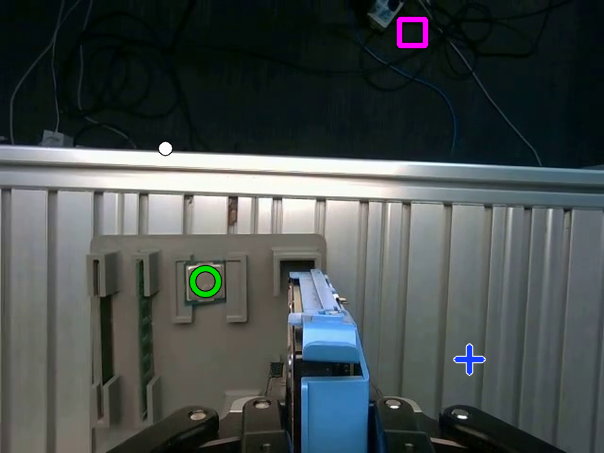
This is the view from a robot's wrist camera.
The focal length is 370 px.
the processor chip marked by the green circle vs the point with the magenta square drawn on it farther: the point with the magenta square drawn on it
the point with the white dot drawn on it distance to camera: 114.3 centimeters
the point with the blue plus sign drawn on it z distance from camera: 35.4 centimeters
